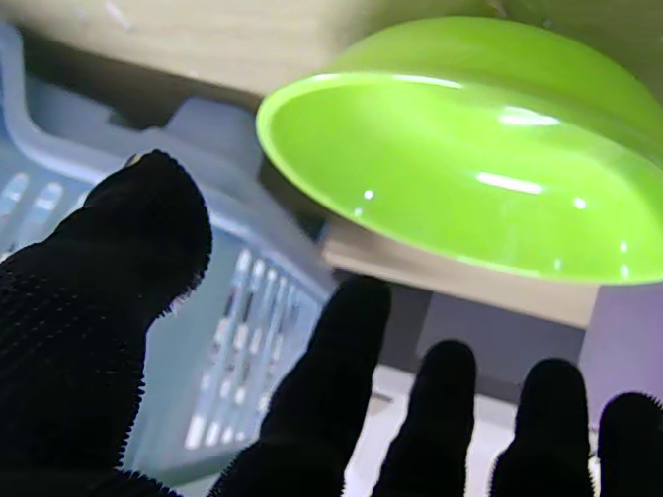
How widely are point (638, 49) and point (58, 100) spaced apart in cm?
27.8

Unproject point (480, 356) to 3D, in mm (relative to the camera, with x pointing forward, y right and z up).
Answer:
(584, 165, -118)

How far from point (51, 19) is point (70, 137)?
0.190 ft

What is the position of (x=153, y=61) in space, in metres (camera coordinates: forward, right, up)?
(0.277, -0.088, 0.093)

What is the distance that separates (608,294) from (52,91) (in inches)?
11.89

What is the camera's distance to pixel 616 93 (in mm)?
121

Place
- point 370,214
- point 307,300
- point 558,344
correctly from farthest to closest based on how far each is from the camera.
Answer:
point 558,344 > point 307,300 > point 370,214

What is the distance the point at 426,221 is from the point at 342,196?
39 millimetres

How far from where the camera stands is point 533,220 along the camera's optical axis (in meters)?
0.22

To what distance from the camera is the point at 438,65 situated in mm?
119

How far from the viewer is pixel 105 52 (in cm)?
28.8

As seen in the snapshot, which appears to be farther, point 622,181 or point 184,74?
point 184,74

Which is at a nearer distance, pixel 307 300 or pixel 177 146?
pixel 177 146

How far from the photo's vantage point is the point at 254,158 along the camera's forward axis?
0.971 feet

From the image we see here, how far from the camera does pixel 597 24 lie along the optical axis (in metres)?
0.15

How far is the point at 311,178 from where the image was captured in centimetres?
21.7

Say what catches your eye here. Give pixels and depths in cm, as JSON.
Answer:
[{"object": "bowl", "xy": [494, 164], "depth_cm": 22.4}]

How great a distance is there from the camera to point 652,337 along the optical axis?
0.685 ft
